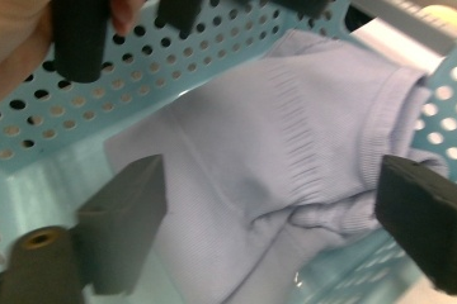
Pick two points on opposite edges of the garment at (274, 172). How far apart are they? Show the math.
Physical span ~ 18.6 cm
Endpoints: (156, 244), (420, 85)
Span in the image = sqrt((420 - 156)**2 + (244 - 85)**2) = 308 px
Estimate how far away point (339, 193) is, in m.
0.146
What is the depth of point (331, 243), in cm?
14.4
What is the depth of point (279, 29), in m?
0.266
